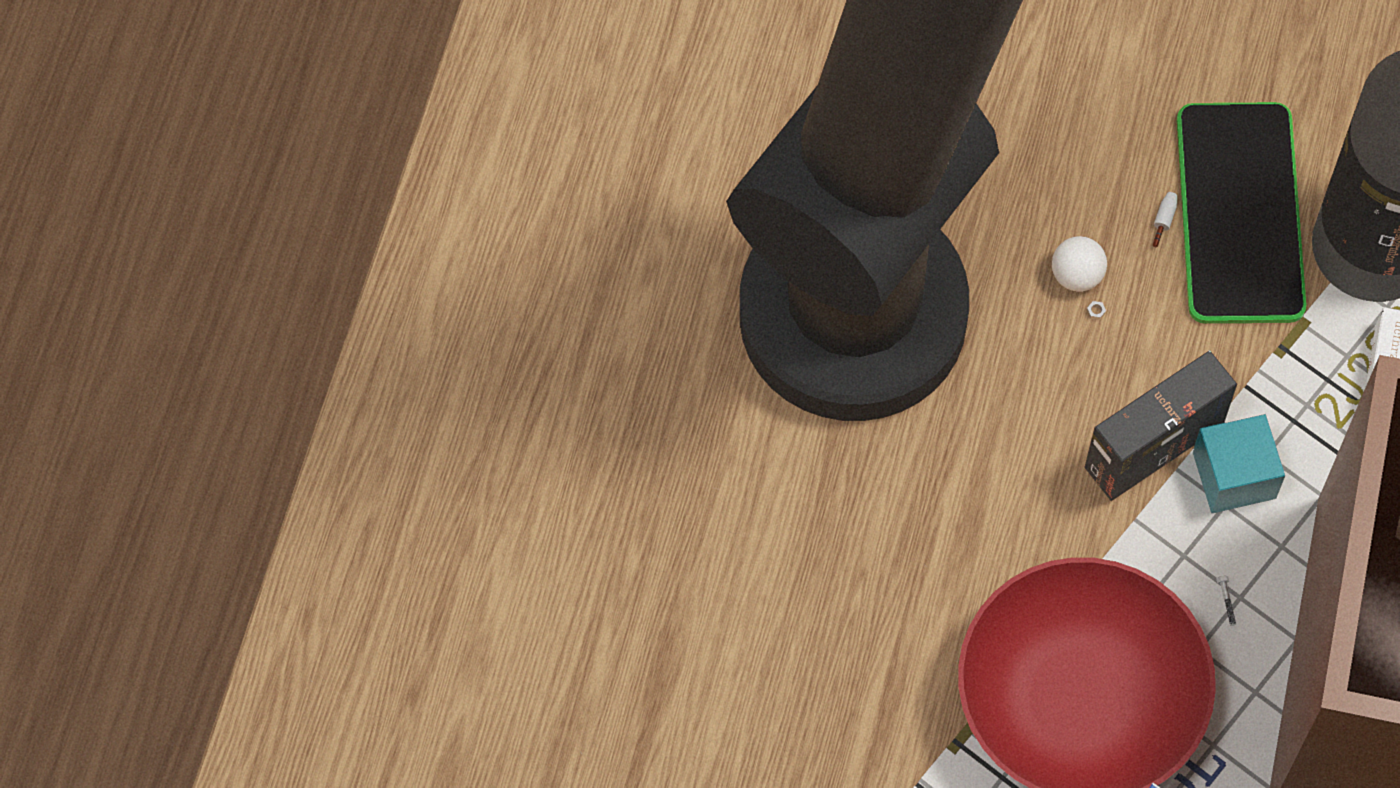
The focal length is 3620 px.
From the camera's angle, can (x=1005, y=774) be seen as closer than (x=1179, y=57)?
Yes

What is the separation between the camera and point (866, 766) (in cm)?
207.2

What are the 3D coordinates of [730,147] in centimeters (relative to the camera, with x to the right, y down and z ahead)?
(1.9, -15.1, 222.0)

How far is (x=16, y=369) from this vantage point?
10.427 ft

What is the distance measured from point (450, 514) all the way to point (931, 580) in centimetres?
28.5

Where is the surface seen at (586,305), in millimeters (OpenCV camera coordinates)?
(-68, -53, 2181)

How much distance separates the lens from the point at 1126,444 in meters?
2.07

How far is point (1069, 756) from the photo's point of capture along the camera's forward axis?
6.779 ft

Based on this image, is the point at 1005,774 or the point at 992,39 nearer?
the point at 992,39

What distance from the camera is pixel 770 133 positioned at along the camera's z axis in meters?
2.22

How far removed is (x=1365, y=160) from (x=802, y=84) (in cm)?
37.5

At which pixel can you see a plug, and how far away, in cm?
(1165,216), 218.8 cm

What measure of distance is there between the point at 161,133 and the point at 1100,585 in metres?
1.42

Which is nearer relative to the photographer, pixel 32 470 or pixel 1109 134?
pixel 1109 134

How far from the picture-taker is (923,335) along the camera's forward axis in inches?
84.00

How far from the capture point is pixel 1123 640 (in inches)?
82.27

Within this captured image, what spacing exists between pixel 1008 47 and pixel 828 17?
113mm

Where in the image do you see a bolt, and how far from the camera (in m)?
(1227, 598), 2.100 m

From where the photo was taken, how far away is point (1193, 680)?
6.761ft
